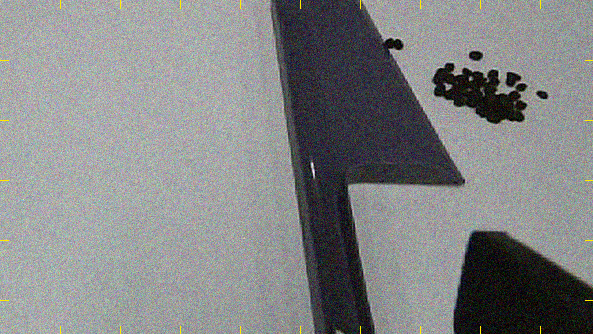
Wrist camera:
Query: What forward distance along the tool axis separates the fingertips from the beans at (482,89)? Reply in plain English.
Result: Measured along the approach axis, the fingertips are short of the beans at (482,89) by 35.6 centimetres.
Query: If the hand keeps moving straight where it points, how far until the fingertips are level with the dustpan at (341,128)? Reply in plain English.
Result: In the gripper's forward direction, the gap from the tips to the dustpan at (341,128) measures 31.3 centimetres.
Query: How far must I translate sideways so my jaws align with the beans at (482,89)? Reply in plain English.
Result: The left-right offset of the beans at (482,89) with respect to the end effector is 20.1 centimetres right.
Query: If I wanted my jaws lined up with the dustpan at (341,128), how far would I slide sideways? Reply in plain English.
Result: The left/right displacement of the dustpan at (341,128) relative to the tool tip is 9.4 centimetres right.
